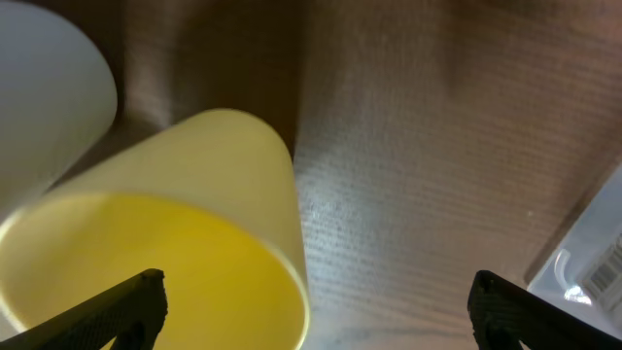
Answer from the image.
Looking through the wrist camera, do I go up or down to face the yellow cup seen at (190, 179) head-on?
up
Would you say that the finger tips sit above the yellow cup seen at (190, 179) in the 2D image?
no
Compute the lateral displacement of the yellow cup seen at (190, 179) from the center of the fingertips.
27 mm left
